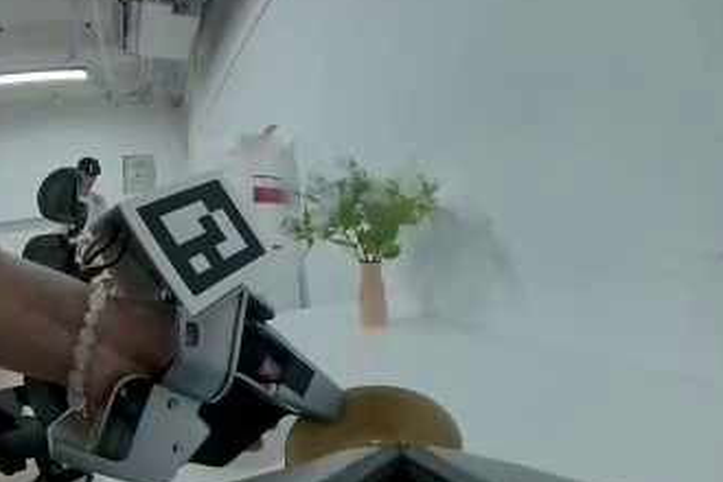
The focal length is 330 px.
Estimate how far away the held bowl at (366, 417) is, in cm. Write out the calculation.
Physical size ≈ 11.6 cm
Opposite edges: (291, 431), (450, 414)
Apparent size = √((450 - 291)² + (431 - 414)²) = 160 px
Distance = focal length × physical size / apparent size = 330 × 11.6 / 160 = 23.9 cm
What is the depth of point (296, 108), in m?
1.144
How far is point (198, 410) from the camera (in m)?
0.167
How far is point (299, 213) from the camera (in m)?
1.272
